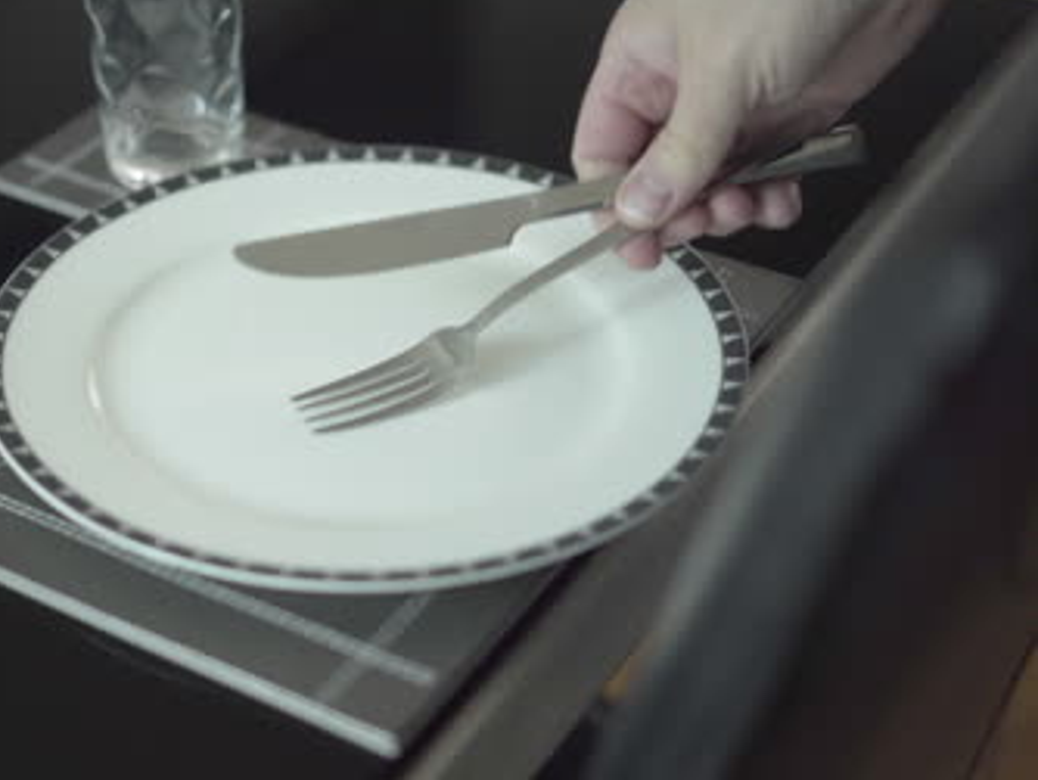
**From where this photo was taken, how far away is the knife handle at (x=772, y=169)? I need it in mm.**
Its depth is about 1136 mm.

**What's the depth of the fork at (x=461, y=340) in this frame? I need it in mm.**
That's 1069 mm.

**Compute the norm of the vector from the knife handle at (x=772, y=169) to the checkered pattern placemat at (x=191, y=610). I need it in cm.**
Just about 29.5 cm.

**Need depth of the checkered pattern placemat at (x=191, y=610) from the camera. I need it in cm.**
Roughly 98.7 cm from the viewpoint.

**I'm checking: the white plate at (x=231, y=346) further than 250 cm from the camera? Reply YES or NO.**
NO

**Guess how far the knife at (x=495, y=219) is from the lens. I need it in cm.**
I'd estimate 111.7 cm.

